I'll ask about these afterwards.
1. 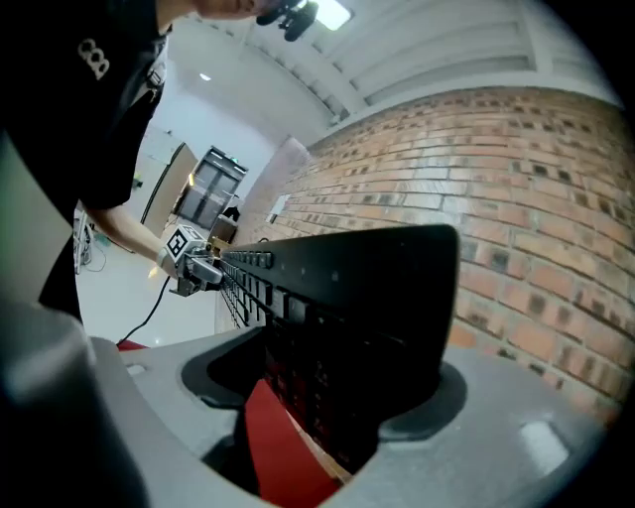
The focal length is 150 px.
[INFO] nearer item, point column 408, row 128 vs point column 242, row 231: Point column 408, row 128.
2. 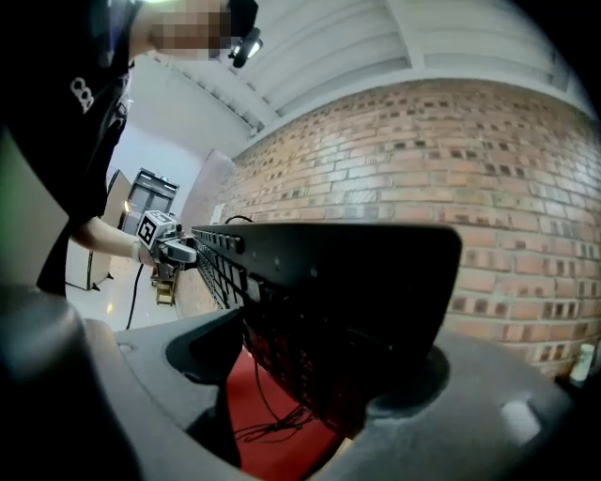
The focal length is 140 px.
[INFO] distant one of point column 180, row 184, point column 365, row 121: Point column 180, row 184.
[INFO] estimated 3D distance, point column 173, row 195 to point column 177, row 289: 3.3 m.
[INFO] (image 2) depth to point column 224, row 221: 1.2 m.
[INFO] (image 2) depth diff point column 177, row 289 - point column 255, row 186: 0.9 m.
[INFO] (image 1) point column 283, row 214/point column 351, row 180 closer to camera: Point column 351, row 180.
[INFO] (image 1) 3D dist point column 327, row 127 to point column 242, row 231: 1.9 m.
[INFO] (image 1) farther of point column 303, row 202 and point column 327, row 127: Point column 327, row 127.
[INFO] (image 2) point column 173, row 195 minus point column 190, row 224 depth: 1.2 m.
